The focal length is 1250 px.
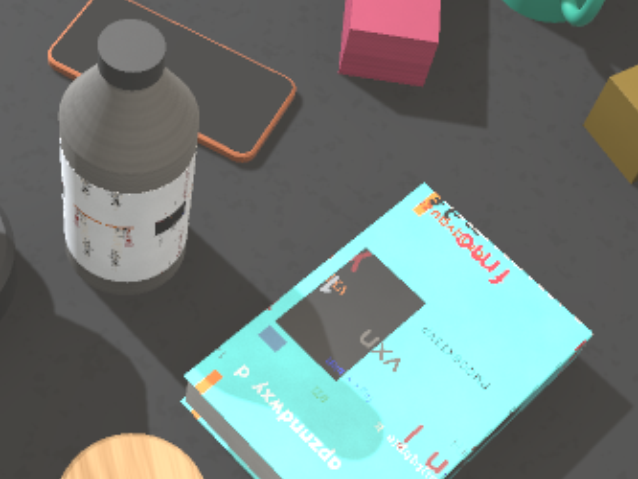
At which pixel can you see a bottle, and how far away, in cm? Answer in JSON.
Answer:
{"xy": [127, 163], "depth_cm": 57.2}

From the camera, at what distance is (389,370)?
0.64 m

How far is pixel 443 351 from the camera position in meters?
0.65

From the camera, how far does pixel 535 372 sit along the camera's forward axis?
65.1cm

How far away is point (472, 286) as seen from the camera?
0.67 meters

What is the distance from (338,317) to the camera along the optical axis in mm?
651

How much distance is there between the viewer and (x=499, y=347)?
0.66 m
